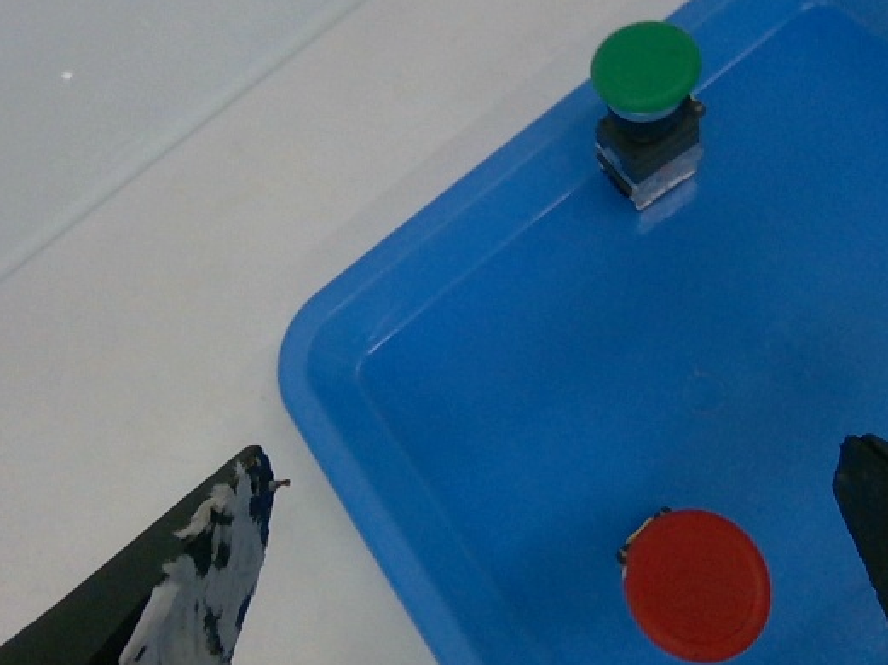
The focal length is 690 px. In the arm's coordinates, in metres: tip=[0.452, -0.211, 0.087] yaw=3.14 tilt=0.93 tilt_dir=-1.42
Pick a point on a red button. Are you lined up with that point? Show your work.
Red button: at (697, 585)
Where the gripper would land if lowered straight down: (629, 536)
Offset right in the picture ~ 0.020 m
Offset up in the picture ~ -0.017 m
Picture right, in the arm's axes = (cos(yaw), sin(yaw)) = (cos(3.14), sin(3.14)) = (-1.000, 0.002)
Picture up, in the arm's axes = (-sin(yaw), cos(yaw)) = (-0.002, -1.000)
Move = offset right * picture right + offset up * picture up = 0.020 * (-1.000, 0.002) + (-0.017) * (-0.002, -1.000) = (-0.020, 0.017) m
New position = tip + move = (0.452, -0.211) + (-0.020, 0.017) = (0.432, -0.194) m
Length of the move = sqrt((-0.020)**2 + 0.017**2) = 0.026 m
Lined up (within 0.02 m)? 0.026 >= 0.02, so no
